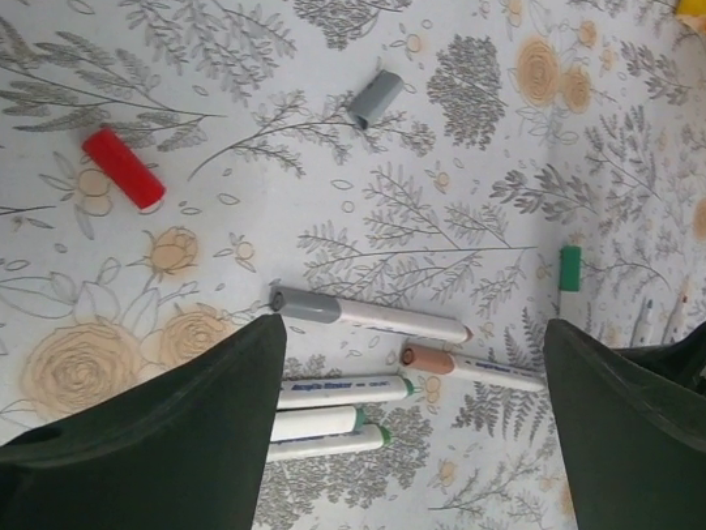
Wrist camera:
[INFO] the thin white pen barrel @ [379, 317] horizontal offset from tool tip (metres): left: 0.022
[INFO] Euclidean distance to the green cap @ [570, 252] from fingertips (metres): 0.263
[INFO] the grey cap @ [302, 304] lateral displacement (metres): left: 0.054
[INFO] the red cap @ [116, 161] horizontal side vs hand: left
